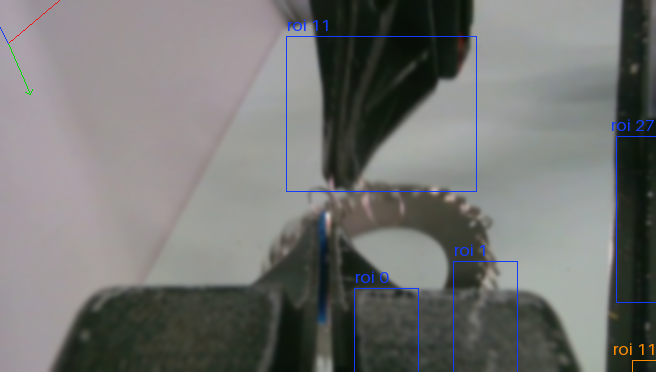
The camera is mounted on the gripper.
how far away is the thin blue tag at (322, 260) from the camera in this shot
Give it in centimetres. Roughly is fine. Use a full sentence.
Looking through the camera, the thin blue tag at (322, 260) is about 10 centimeters away.
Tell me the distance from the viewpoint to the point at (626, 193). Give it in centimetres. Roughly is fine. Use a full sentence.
The estimated depth of the point at (626, 193) from the camera is 36 centimeters.
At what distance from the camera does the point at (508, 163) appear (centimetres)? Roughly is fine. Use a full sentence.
The estimated depth of the point at (508, 163) from the camera is 44 centimeters.
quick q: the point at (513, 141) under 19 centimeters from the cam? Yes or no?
no
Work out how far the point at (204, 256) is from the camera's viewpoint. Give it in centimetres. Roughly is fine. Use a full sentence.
The point at (204, 256) sits 61 centimeters from the camera.
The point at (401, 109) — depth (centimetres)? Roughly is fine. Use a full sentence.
The range from the camera to the point at (401, 109) is 17 centimeters.
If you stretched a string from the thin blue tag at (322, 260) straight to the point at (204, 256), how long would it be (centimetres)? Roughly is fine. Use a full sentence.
The thin blue tag at (322, 260) and the point at (204, 256) are 57 centimeters apart.
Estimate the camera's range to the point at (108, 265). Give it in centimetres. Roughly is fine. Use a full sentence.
By my estimate, the point at (108, 265) is 60 centimeters from the camera.
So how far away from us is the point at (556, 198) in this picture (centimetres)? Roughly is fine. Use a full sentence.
The photo places the point at (556, 198) at a depth of 39 centimeters.
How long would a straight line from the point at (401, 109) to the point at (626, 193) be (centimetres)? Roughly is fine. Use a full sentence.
The real-world distance between the point at (401, 109) and the point at (626, 193) is approximately 35 centimeters.
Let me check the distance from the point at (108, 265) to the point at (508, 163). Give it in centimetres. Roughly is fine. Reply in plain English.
Straight-line distance, the point at (108, 265) to the point at (508, 163): 68 centimeters.
